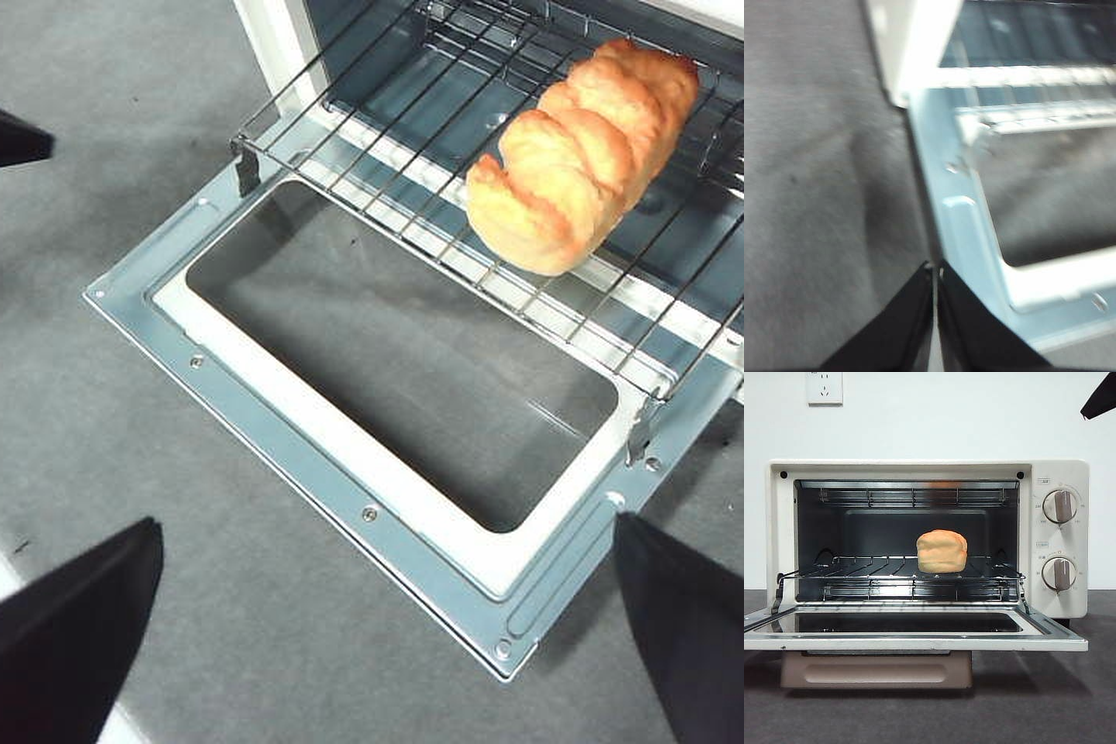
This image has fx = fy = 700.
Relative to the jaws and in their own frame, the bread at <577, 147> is 70 millimeters right, 55 millimeters up and 168 millimeters forward.
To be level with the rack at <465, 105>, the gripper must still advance 358 millimeters.
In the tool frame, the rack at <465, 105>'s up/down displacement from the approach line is 67 millimeters up.
